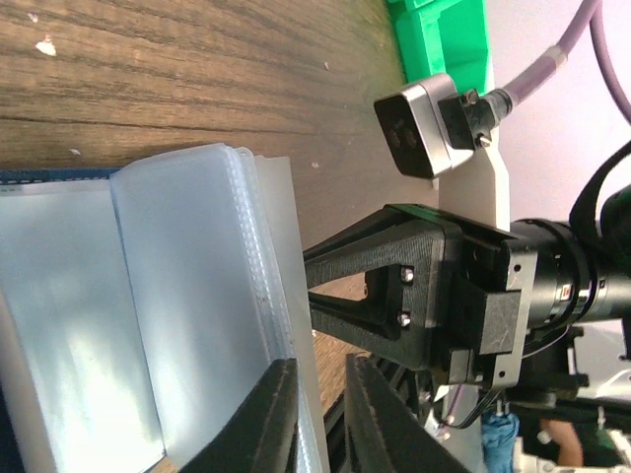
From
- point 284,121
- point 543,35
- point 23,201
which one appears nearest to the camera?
point 23,201

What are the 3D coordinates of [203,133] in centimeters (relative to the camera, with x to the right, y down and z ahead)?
(-5.0, -4.6, 16.7)

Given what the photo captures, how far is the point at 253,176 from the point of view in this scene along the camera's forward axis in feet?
0.36

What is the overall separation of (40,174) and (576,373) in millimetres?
507

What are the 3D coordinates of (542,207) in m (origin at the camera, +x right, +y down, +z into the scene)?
(0.384, -0.056, 0.660)

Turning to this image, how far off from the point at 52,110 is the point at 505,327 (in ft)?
0.56

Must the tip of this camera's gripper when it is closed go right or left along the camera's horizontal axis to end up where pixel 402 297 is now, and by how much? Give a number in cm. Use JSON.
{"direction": "right", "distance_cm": 3.5}

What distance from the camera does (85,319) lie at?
11.4cm

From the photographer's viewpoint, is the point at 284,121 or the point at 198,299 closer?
the point at 198,299

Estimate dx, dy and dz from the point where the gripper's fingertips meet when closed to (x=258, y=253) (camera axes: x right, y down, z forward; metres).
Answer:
(-0.017, -0.031, 0.011)

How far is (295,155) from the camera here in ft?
0.76

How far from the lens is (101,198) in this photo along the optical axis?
0.12m

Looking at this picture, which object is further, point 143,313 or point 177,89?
point 177,89

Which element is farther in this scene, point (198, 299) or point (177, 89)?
point (177, 89)

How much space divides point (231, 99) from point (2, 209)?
0.11 meters

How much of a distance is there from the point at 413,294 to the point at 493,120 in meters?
0.08

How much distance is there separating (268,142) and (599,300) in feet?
0.60

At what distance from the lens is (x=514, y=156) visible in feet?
2.17

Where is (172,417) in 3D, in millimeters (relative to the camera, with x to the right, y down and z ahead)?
(-50, 60, 129)

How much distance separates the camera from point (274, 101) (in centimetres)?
21.4

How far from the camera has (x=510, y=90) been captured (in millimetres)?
155

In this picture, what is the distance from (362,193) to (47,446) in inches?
10.18

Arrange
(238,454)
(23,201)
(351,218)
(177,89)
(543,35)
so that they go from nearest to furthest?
(238,454) < (23,201) < (177,89) < (351,218) < (543,35)

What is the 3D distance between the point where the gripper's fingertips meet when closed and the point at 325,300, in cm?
9.3

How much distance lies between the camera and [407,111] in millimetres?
164

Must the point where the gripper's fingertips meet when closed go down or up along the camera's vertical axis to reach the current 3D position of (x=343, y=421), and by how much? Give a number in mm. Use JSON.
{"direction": "down", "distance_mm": 92}

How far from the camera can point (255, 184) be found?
0.355 feet
